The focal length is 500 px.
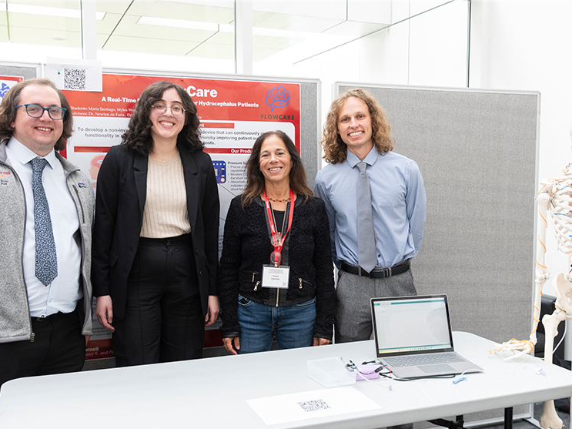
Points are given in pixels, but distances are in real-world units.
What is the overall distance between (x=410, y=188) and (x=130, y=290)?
1.36 m

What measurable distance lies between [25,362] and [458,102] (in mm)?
2522

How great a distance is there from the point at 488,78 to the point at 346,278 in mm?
2954

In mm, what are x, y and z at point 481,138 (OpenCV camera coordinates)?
(1157, -451, 2940)

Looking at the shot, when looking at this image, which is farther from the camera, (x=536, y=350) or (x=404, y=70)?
(x=404, y=70)

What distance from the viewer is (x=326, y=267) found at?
2254 millimetres

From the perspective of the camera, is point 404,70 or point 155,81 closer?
point 155,81

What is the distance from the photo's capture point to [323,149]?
2523mm

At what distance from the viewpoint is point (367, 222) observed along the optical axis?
90.0 inches

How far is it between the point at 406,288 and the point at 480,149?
112cm

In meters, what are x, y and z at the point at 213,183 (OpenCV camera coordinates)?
(-0.33, -0.14, 2.29)

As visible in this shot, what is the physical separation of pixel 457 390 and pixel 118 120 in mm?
1921

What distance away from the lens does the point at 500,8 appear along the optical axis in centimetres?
421

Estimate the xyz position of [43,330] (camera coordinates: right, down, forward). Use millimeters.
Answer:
(-906, 435, 1879)

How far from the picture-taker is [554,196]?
201cm

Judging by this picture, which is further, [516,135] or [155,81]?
[516,135]

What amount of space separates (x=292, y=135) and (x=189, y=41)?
1.59 metres

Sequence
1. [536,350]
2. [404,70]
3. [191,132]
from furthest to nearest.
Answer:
[404,70]
[536,350]
[191,132]

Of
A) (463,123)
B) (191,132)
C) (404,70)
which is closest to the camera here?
(191,132)

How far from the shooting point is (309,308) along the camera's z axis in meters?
2.23

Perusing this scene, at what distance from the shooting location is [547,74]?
149 inches

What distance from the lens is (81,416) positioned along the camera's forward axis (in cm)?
141

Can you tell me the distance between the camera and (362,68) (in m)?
4.75
